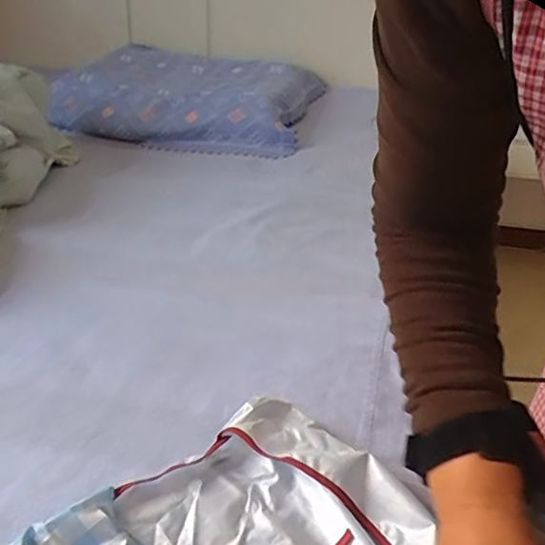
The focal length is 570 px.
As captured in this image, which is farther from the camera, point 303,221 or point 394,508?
point 303,221

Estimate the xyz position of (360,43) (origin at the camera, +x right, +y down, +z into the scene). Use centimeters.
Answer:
(25.7, -66.8, 165.9)

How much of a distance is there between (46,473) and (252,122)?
1.021m

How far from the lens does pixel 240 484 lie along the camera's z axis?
1.903 ft

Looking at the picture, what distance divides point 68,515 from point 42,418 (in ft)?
0.553

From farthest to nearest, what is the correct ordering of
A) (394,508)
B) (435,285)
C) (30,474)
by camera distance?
(30,474) > (394,508) > (435,285)

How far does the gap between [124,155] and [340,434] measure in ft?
3.285

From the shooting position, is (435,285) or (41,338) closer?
(435,285)

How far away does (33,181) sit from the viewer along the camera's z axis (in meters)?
1.195

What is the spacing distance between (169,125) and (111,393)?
93.4 centimetres

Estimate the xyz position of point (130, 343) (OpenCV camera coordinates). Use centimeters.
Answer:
(-19.7, 9.8, 78.8)

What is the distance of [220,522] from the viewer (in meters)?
0.543

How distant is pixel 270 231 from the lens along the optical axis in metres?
1.060

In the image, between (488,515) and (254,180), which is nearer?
(488,515)

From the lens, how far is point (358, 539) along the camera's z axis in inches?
20.18

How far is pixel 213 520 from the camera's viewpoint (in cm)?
54.4

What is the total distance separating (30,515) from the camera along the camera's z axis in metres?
0.549

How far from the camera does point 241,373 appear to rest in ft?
2.379

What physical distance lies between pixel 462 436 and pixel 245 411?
0.319 metres

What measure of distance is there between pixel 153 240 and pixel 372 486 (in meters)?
0.647

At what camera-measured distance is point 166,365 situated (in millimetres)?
742

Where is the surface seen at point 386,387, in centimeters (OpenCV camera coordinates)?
(14.1, 14.2, 70.3)

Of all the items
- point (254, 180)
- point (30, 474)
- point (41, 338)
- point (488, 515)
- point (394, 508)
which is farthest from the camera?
point (254, 180)
